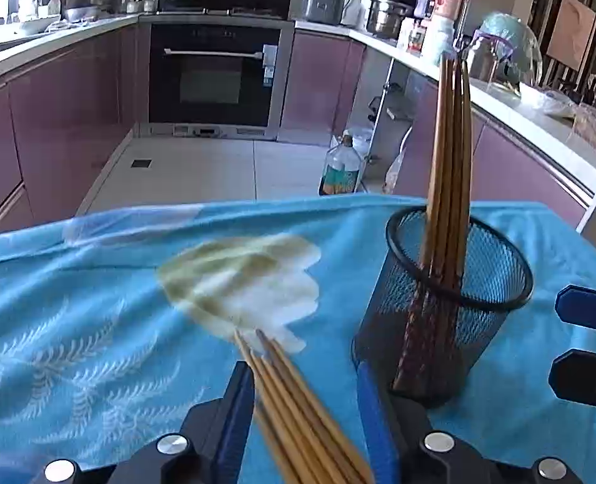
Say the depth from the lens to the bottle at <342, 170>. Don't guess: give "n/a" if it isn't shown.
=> The image puts the bottle at <342, 170> at a depth of 1769 mm.
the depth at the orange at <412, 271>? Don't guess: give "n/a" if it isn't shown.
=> n/a
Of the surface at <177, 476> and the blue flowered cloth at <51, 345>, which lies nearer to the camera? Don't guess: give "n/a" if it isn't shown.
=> Between the surface at <177, 476> and the blue flowered cloth at <51, 345>, the one more in the foreground is the surface at <177, 476>.
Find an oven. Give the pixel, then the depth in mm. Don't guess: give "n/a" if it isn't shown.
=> <217, 70>, 2091 mm
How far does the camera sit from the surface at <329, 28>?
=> The estimated depth of the surface at <329, 28> from the camera is 1990 mm.
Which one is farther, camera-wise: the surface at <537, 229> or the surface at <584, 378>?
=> Of the two, the surface at <537, 229> and the surface at <584, 378>, the farther is the surface at <537, 229>.
